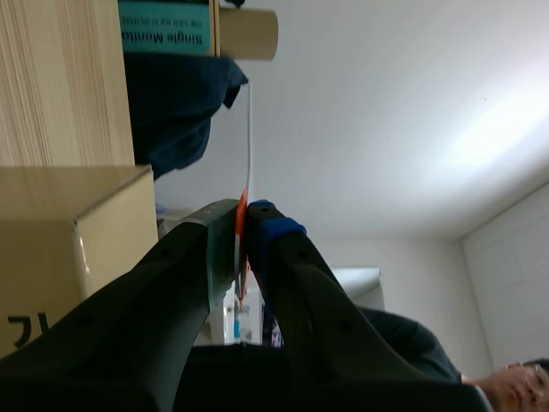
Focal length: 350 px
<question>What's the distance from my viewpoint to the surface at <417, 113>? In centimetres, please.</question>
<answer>Roughly 131.8 cm</answer>
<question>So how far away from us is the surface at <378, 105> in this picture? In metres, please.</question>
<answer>Roughly 1.288 m</answer>
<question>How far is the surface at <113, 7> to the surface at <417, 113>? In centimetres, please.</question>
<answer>Roughly 117.5 cm</answer>
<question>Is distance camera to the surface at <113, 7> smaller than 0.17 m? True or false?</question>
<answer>False</answer>
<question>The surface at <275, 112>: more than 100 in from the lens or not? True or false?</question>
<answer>False</answer>
